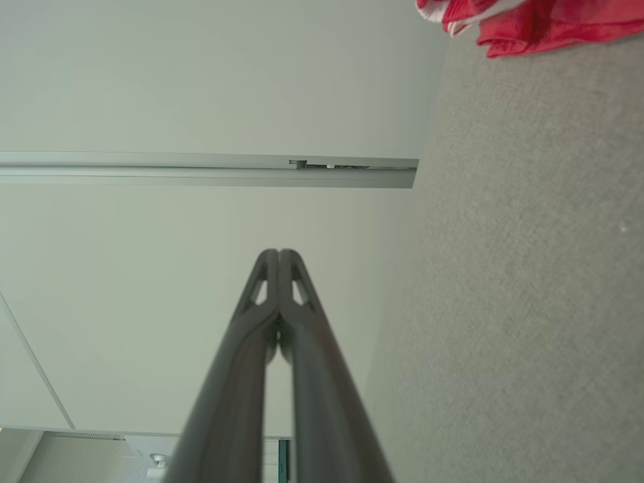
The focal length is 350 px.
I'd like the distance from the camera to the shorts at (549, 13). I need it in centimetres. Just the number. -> 18.1
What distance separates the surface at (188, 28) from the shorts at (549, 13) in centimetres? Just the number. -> 54.3
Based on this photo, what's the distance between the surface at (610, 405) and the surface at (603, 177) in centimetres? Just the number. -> 9.8
